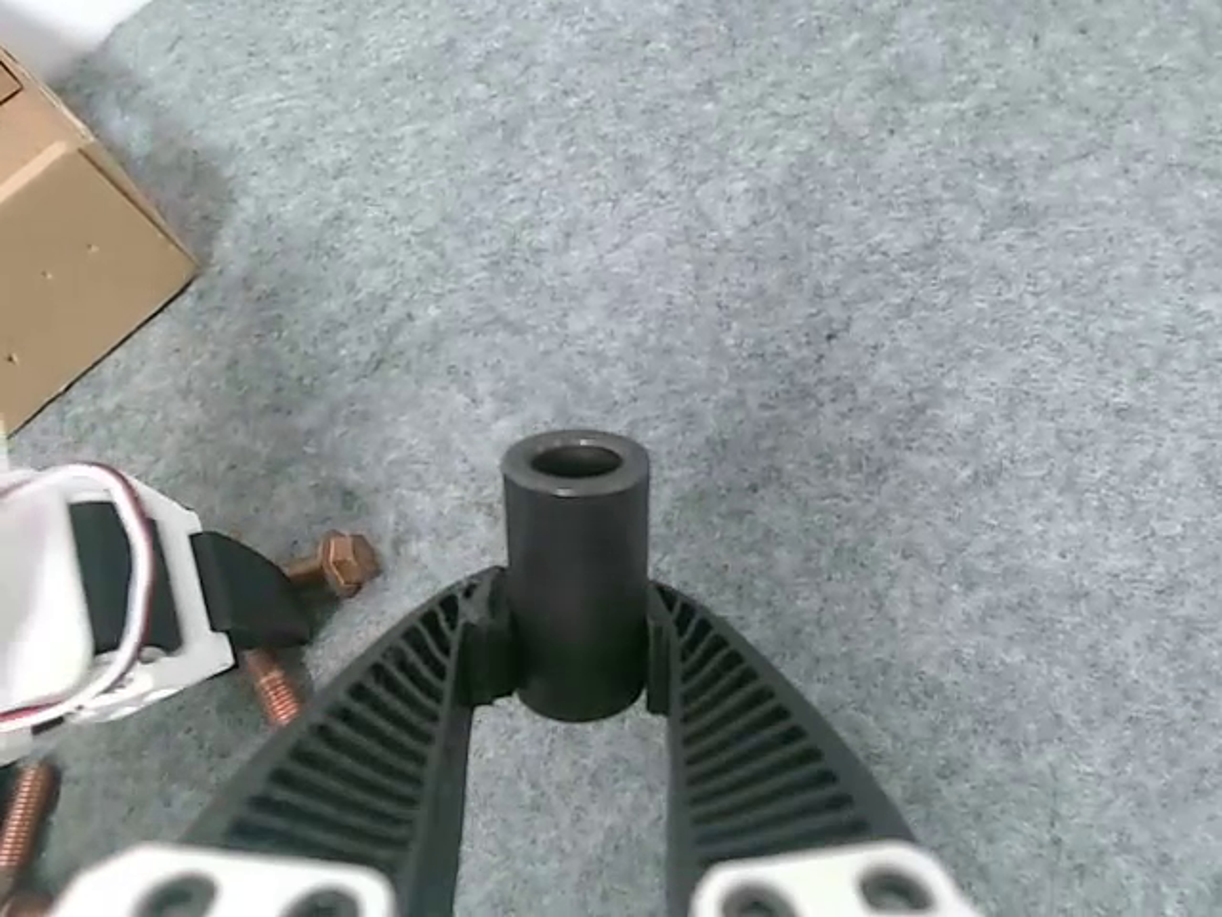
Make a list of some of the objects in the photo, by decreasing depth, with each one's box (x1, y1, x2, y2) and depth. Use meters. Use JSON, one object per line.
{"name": "brown cardboard box", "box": [0, 48, 195, 430], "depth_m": 0.297}
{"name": "rusty metal bolt", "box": [284, 531, 380, 598], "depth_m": 0.251}
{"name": "rusty metal bolt", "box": [0, 760, 59, 900], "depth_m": 0.247}
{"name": "rusty metal bolt", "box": [241, 650, 302, 728], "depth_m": 0.243}

